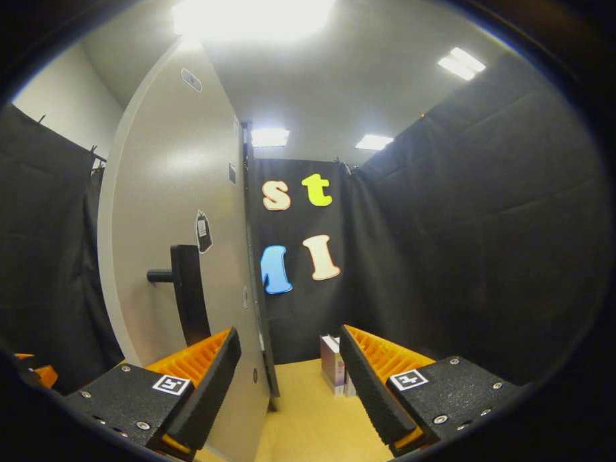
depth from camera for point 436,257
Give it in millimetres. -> 804 millimetres
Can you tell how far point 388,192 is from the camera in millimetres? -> 1117 millimetres
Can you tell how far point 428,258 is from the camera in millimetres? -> 850 millimetres
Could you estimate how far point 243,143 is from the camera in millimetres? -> 449 millimetres
